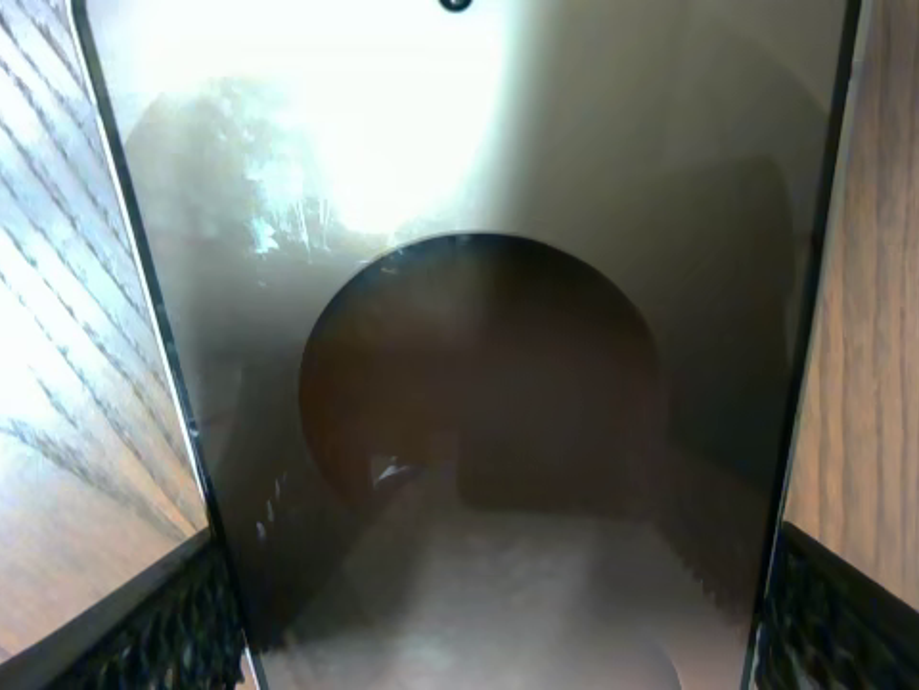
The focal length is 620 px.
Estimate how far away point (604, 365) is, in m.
0.072
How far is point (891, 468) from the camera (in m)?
0.268
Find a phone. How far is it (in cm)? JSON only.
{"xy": [475, 200], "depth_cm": 6.6}
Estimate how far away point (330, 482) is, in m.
0.081
